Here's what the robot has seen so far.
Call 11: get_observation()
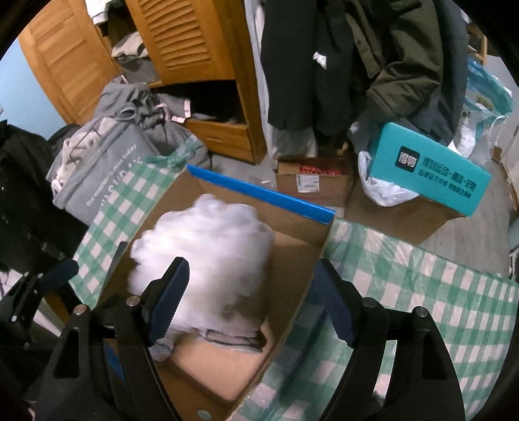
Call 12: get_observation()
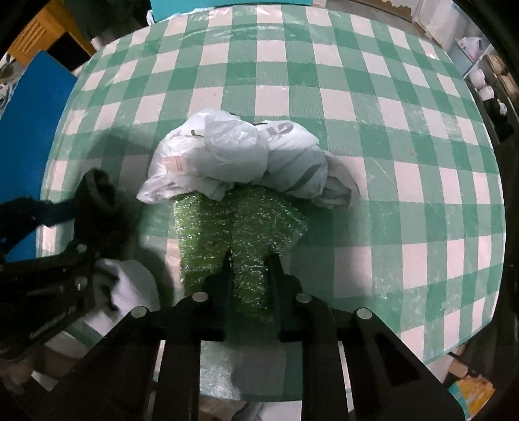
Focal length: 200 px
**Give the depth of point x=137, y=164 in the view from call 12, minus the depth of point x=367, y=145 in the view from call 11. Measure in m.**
-0.300

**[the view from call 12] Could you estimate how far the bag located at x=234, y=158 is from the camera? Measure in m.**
0.099

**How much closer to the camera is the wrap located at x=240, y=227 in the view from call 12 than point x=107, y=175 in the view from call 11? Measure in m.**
0.324

